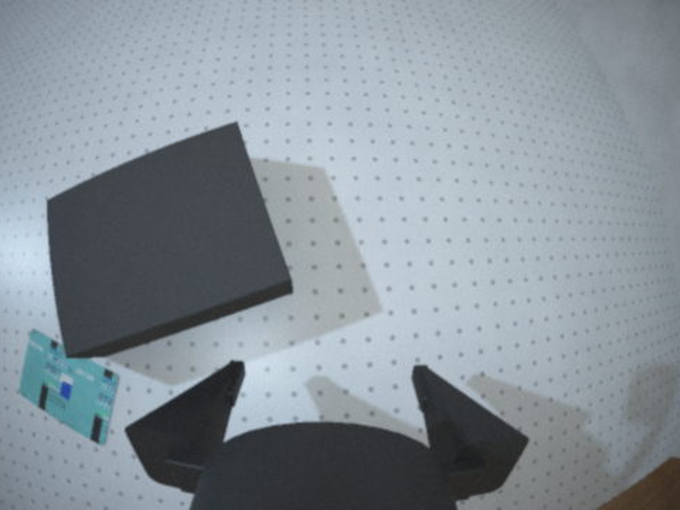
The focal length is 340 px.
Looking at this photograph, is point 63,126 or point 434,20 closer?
point 63,126

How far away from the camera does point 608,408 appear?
0.21 metres

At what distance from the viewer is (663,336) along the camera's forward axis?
231mm

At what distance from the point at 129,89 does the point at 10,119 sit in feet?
0.51

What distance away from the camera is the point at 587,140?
275mm

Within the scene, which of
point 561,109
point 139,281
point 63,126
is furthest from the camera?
point 561,109

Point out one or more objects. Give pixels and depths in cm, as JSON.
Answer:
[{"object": "card", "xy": [68, 387], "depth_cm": 16.5}, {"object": "box", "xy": [162, 245], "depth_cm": 15.8}]

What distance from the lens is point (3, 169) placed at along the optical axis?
7.72 inches

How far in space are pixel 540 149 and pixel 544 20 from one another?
0.26 meters

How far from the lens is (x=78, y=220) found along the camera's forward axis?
15.5 centimetres

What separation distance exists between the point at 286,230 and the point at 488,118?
197 mm

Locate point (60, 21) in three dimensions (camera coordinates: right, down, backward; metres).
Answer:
(-0.343, -0.292, -0.248)

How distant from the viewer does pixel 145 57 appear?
23.9cm

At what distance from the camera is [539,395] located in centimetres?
20.3

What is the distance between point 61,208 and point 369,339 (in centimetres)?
20.5

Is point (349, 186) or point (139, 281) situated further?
point (349, 186)

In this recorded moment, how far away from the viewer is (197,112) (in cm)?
22.8

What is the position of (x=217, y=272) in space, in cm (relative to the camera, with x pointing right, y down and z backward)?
(-6.0, 0.9, -15.8)
